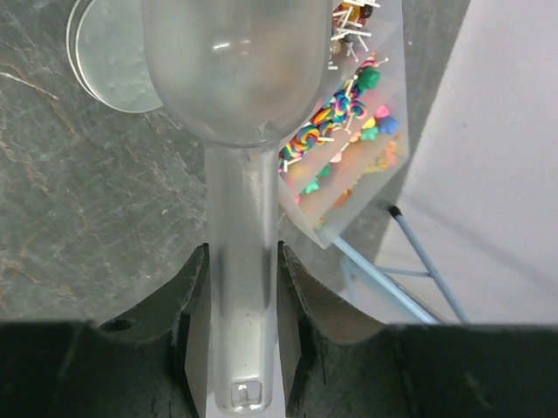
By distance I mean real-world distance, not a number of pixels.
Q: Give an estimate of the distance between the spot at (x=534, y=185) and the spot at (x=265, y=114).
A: My estimate is 61.0 cm.
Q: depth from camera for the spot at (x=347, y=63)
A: 33.2 cm, roughly.
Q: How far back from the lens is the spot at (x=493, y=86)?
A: 57.2 cm or so.
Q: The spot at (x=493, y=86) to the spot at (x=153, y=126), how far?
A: Around 51.2 cm.
